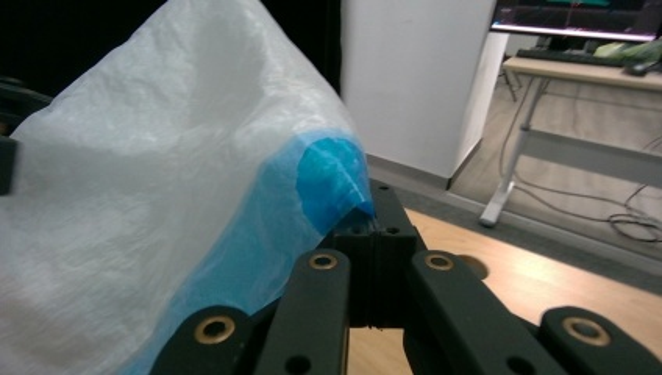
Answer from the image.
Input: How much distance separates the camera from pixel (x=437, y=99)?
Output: 1697mm from the camera.
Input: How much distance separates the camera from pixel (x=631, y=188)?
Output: 1963mm from the camera.
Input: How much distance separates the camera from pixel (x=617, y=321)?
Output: 384mm from the camera.
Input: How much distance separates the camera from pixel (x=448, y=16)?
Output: 1517mm from the camera.
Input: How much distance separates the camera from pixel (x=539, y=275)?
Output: 443mm from the camera.
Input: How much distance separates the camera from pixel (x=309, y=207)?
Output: 95mm from the camera.
